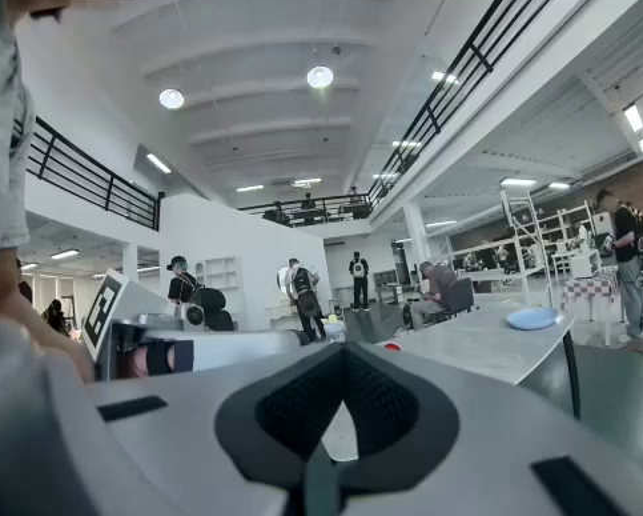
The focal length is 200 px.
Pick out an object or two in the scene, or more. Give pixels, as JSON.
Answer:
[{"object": "plate", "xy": [530, 318]}]

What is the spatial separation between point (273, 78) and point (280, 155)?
10.147 ft

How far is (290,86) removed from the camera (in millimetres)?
4225

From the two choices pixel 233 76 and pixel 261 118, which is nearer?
pixel 233 76

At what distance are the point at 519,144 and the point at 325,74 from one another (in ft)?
12.204

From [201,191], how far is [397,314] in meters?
7.609

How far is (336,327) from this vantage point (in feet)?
2.565

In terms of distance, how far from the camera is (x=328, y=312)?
4288 millimetres

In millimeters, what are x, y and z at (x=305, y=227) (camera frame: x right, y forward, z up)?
(-473, 5781, 885)

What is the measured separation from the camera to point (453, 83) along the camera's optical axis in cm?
183.4

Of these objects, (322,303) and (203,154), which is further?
(203,154)

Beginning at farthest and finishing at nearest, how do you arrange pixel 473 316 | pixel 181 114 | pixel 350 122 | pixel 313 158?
pixel 313 158
pixel 350 122
pixel 181 114
pixel 473 316

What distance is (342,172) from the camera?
8.425 meters

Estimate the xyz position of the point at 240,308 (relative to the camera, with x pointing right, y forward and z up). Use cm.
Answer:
(-170.0, 408.3, -106.0)

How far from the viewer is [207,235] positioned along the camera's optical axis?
4.212m

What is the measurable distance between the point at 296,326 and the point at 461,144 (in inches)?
168.56

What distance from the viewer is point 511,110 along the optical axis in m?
1.121

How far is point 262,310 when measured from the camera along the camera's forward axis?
420.5cm
